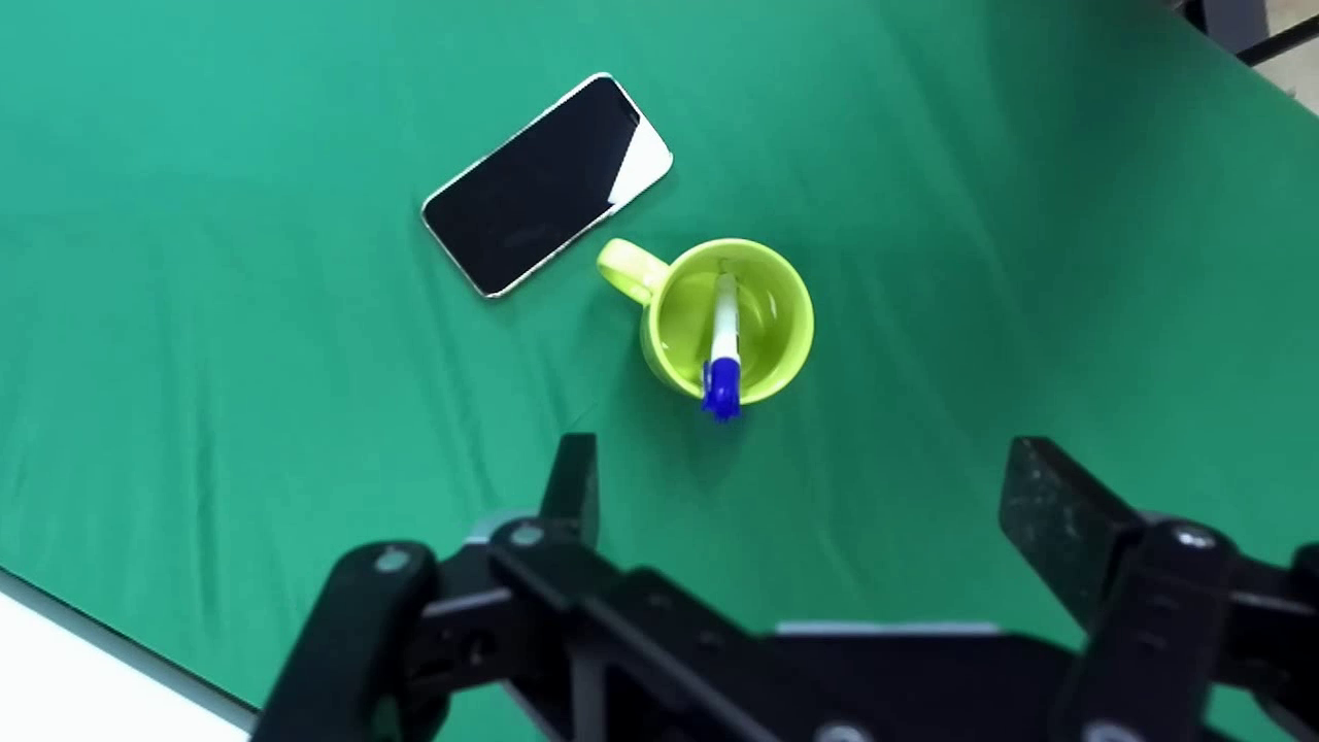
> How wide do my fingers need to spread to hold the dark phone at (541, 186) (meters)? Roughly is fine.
It measures about 0.07 m.
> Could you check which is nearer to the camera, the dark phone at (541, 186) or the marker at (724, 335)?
The marker is nearer.
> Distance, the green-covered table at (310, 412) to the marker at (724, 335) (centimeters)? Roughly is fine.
Just about 26 cm.
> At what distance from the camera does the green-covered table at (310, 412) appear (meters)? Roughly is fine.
Approximately 0.46 m.
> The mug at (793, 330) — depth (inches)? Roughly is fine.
Around 16 in.
